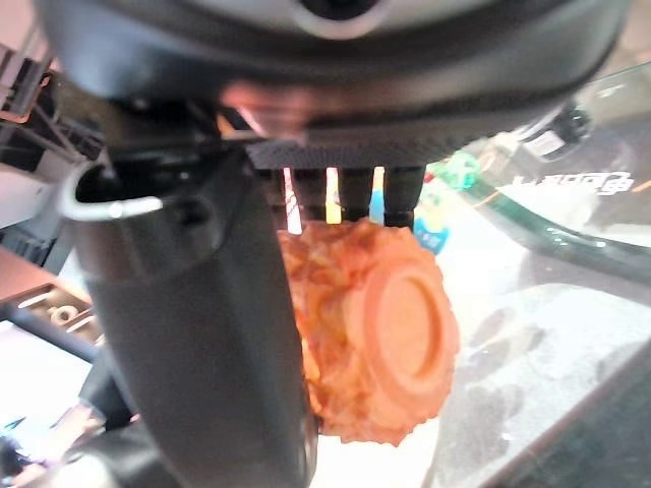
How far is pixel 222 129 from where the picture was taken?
0.052 metres

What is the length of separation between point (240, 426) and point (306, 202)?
92 millimetres

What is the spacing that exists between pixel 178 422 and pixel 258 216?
0.043 metres

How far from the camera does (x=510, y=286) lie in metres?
0.345

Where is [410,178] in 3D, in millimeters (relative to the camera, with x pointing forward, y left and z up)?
(108, -30, 27)

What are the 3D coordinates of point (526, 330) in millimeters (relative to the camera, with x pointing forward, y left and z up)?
(298, -196, -75)

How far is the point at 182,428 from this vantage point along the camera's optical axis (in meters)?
0.061

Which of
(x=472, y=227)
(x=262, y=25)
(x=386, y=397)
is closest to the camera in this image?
(x=262, y=25)

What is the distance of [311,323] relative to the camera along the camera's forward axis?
8.9 cm

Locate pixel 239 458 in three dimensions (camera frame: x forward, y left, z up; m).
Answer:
(0.066, 0.018, -0.044)

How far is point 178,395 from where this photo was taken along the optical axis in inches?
2.28

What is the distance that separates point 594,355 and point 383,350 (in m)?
0.245

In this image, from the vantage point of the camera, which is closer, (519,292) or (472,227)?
(519,292)

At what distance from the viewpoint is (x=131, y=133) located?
4.8 centimetres

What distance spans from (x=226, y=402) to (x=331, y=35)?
6.4 cm

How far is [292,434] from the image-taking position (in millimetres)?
71

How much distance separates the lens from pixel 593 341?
0.788ft

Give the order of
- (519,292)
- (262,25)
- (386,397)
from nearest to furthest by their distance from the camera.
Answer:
(262,25), (386,397), (519,292)

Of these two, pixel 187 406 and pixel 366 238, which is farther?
pixel 366 238

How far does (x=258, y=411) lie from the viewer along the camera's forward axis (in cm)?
6.3

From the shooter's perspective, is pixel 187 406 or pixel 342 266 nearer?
pixel 187 406

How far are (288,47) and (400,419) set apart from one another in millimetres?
94

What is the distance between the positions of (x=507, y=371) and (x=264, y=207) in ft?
1.021
